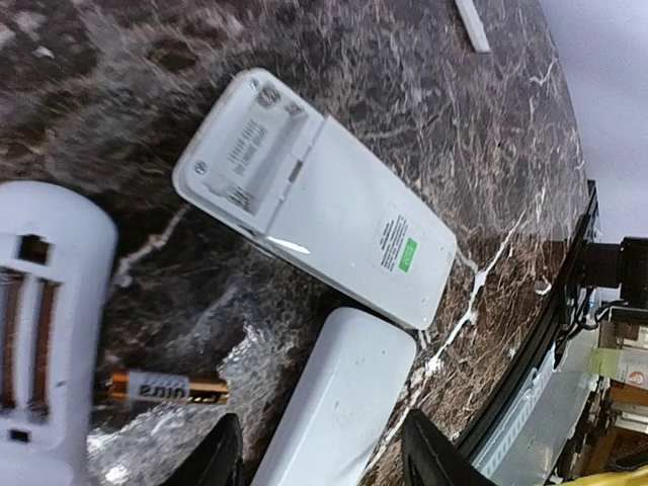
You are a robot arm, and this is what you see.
[request] How far apart, point to point, are the spot at (497, 335) and the spot at (531, 165)?
A) 4.8 cm
B) 8.8 cm
C) 16.3 cm
[reply] C) 16.3 cm
[request] Tell me which of the spot at (531, 165) and the spot at (220, 328) is more distant from the lens.
A) the spot at (531, 165)
B) the spot at (220, 328)
[reply] A) the spot at (531, 165)
[request] What's the distance to the spot at (497, 335) from the camera position?
A) 25.1 cm
B) 40.7 cm
C) 66.1 cm
[reply] A) 25.1 cm
